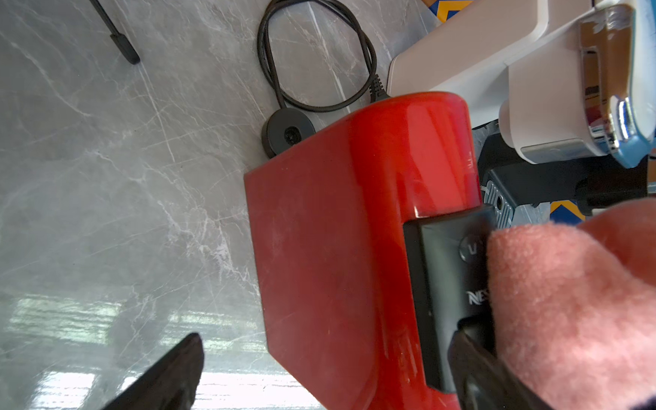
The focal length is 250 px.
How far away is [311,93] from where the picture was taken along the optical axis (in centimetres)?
31.2

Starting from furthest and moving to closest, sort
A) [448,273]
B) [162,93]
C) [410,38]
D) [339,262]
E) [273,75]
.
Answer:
[410,38] → [273,75] → [162,93] → [339,262] → [448,273]

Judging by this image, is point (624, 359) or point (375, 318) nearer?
point (624, 359)

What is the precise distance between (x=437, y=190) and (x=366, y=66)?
30.4 cm

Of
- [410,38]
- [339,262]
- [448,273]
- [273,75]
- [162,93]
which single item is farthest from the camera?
[410,38]

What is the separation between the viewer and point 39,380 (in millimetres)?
175

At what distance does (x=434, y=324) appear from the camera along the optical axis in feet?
0.363

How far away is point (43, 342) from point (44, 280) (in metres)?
0.041

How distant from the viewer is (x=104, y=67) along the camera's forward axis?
0.207 meters

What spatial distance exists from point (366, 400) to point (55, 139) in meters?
0.276

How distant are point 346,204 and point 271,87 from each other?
205 mm

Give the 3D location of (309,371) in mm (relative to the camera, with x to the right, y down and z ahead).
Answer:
(-15, 119, 193)

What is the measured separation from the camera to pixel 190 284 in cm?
22.7

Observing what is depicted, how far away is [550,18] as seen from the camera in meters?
0.218

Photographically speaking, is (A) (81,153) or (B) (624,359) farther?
(A) (81,153)

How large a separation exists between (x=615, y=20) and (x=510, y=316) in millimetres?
236

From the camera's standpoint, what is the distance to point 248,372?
247 mm

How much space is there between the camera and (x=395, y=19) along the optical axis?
0.405 meters

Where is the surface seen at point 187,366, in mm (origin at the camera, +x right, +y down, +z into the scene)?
(-46, 49, 82)

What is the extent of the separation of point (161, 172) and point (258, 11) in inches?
7.89

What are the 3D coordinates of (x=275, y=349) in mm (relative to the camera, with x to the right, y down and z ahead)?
(-50, 129, 242)

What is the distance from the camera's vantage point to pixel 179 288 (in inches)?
8.76

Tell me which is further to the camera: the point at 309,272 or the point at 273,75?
the point at 273,75
